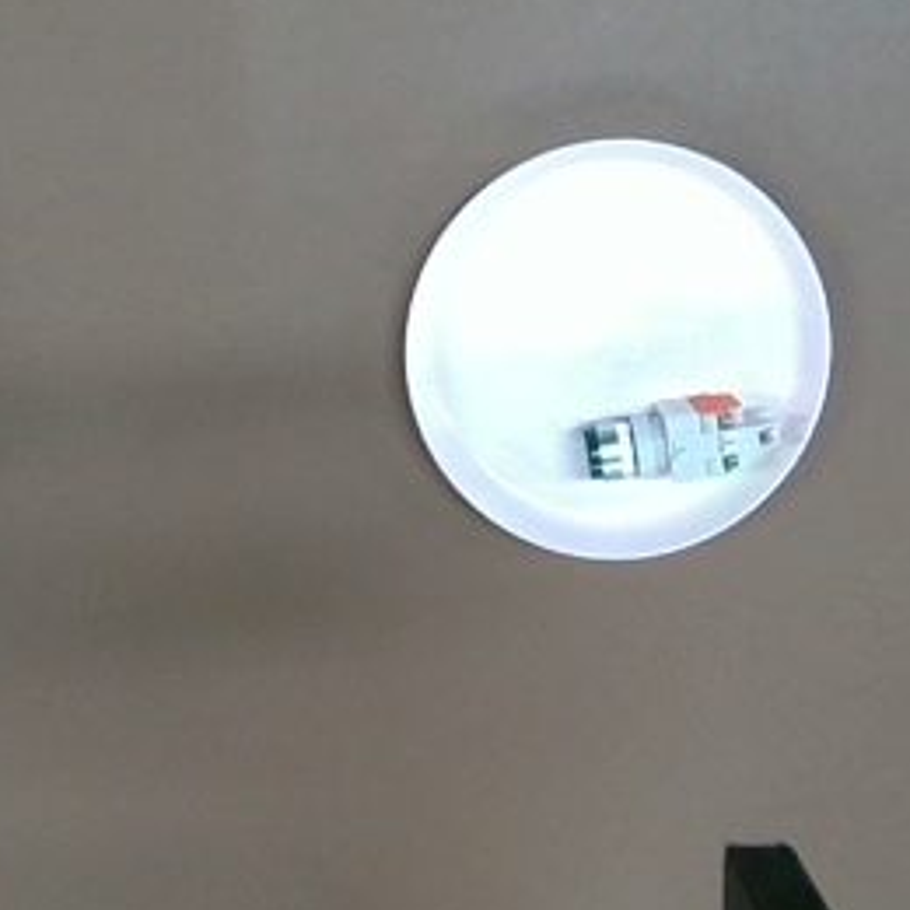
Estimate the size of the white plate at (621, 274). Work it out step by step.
Actual size ≈ 18.3 cm
Edge pixels: (407, 350), (827, 350)
Size in the image = 827 - 407 = 420 px
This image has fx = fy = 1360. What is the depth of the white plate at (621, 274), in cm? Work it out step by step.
Distance = focal length * actual size / size in the image = 1360 * 18.3 / 420 = 59.3 cm
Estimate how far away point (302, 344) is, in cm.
61.0
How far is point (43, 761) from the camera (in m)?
0.645
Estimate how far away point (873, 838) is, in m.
0.636
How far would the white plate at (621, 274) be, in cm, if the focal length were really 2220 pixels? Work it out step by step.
Distance = focal length * actual size / size in the image = 2220 * 18.3 / 420 = 96.7 cm
